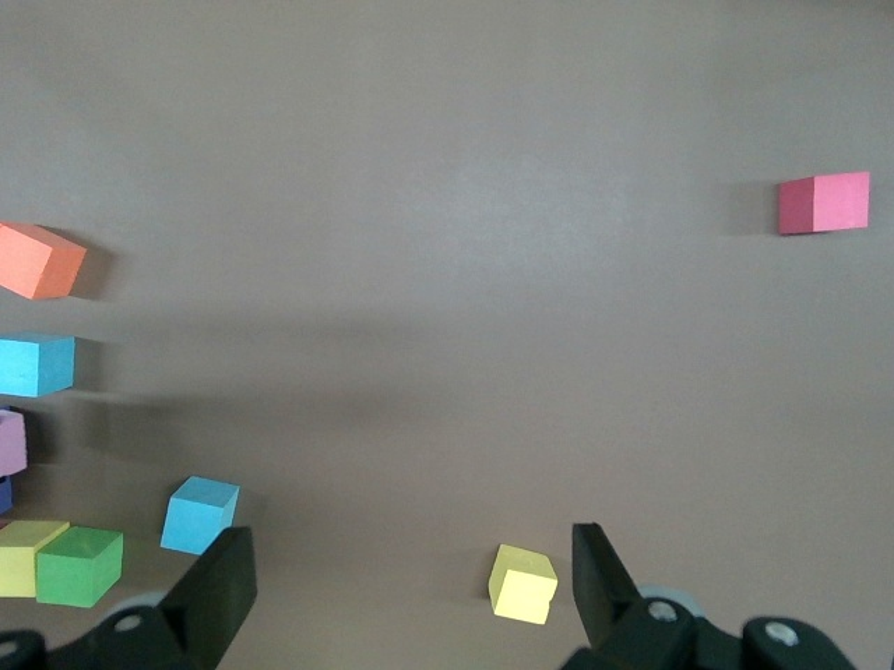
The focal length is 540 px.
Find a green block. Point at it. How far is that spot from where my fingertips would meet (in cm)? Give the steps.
Where the fingertips would meet: pixel (414, 534), depth ~ 16.4 cm
Green block: pixel (78, 566), depth ~ 59.3 cm
Ahead = object depth - fingertip depth = 59.3 - 16.4 = 42.9 cm
Right of the fingertips ~ -40.1 cm
Down from the fingertips ~ 19.4 cm
Distance = sqrt(ahead**2 + right**2 + down**2) = sqrt(42.9**2 + (-40.1)**2 + 19.4**2) = 61.8 cm
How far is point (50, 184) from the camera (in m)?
0.596
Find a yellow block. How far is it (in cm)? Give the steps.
Position in the image: (23, 538)
Edges: (34, 521), (34, 596)
Span in pixels = 596 - 521 = 75 px
Physical span ~ 8.4 cm
Distance from the camera = focal length * physical span / span in pixels = 540 * 8.4 / 75 = 60.5 cm
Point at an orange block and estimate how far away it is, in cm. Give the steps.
Position in the image: (38, 261)
Edges: (20, 293), (46, 230)
Span in pixels = sqrt((46 - 20)**2 + (293 - 230)**2) = 68 px
Physical span ~ 7.3 cm
Distance from the camera = focal length * physical span / span in pixels = 540 * 7.3 / 68 = 58.0 cm
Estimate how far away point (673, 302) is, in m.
0.645
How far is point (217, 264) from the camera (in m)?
0.615
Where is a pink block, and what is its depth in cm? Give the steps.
Position in the image: (824, 203)
Edges: (821, 176), (826, 231)
Span in pixels = sqrt((826 - 821)**2 + (231 - 176)**2) = 55 px
Physical span ~ 5.8 cm
Distance from the camera = focal length * physical span / span in pixels = 540 * 5.8 / 55 = 56.9 cm
